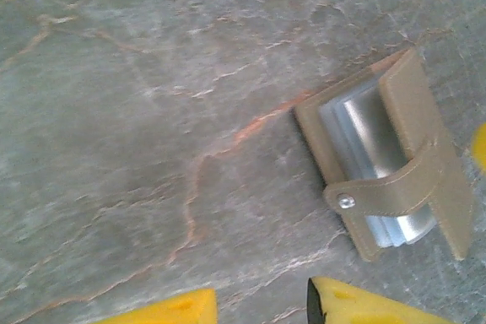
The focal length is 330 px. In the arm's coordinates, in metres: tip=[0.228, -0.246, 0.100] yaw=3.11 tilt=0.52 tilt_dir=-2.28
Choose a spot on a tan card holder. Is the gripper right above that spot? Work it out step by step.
Tan card holder: pixel (378, 137)
Spot straight below the gripper: (206, 229)
Gap right in the image ≈ 0.093 m
Gap up in the image ≈ 0.048 m
Image right, in the arm's axes = (cos(yaw), sin(yaw)) = (cos(3.11), sin(3.11)) = (-1.000, 0.032)
Image up, in the arm's axes = (-sin(yaw), cos(yaw)) = (-0.032, -1.000)
Move = gap right × image right + gap up × image up = 0.093 × (-1.000, 0.032) + 0.048 × (-0.032, -1.000) = (-0.095, -0.045) m
Target = tip + move = (0.228, -0.246) + (-0.095, -0.045) = (0.133, -0.291) m
Length of the move = √((-0.095)² + (-0.045)²) = 0.105 m
Lined up (within 0.02 m)? 0.105 ≥ 0.02, so no
